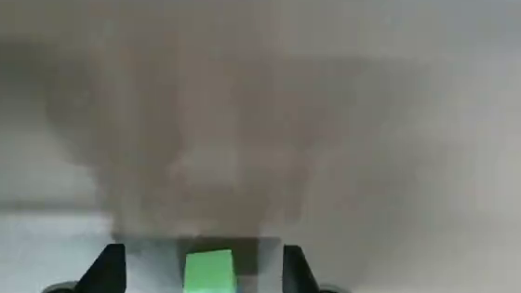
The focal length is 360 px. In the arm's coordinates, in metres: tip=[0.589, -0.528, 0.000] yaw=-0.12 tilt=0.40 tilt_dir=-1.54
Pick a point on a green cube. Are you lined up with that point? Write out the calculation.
Green cube: pixel (209, 278)
Spot straight below the gripper: (205, 257)
Error right in the picture ≈ 0.002 m
Error up in the picture ≈ 0.013 m, after correcting for the viewing angle (in raw pixels, the point is below the landing spot)
Picture right, in the arm's axes = (cos(yaw), sin(yaw)) = (cos(-0.12), sin(-0.12)) = (0.993, -0.120)
Picture up, in the arm's axes = (-sin(yaw), cos(yaw)) = (0.120, 0.993)
Move = error right × picture right + error up × picture up = 0.002 × (0.993, -0.120) + 0.013 × (0.120, 0.993) = (0.004, 0.013) m
Goal = tip + move = (0.589, -0.528) + (0.004, 0.013) = (0.593, -0.515) m
Distance to move = √(0.004² + 0.013²) = 0.014 m
Lined up (within 0.02 m)? 0.014 < 0.02, so yes
